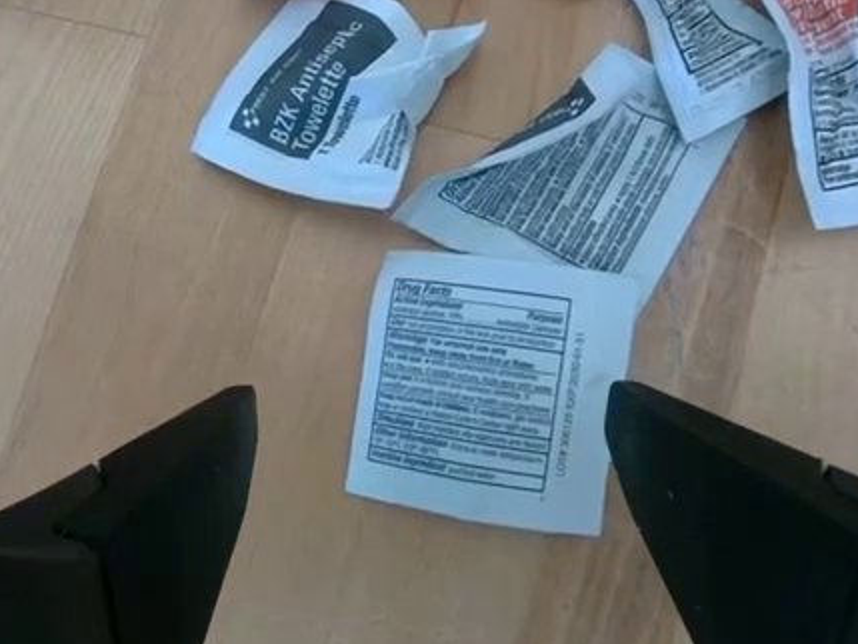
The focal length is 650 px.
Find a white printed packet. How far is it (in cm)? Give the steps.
Pixel: (499, 335)
Edges: (470, 520), (511, 262)
Span in the image = √((511 - 470)² + (520 - 262)²) = 261 px
True span ≈ 5.0 cm
Depth = focal length × true span / span in the image = 650 × 5.0 / 261 = 12.5 cm
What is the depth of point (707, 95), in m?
0.125
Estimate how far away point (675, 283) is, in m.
0.126
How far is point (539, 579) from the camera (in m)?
0.121
